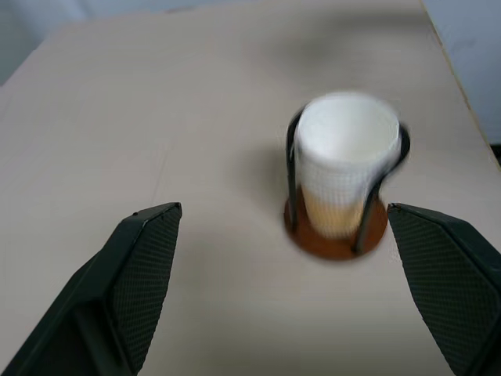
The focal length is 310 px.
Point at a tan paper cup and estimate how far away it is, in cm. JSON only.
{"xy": [347, 135], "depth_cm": 25.0}
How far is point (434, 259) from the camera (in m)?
0.078
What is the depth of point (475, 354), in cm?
6.3
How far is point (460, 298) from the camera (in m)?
0.067
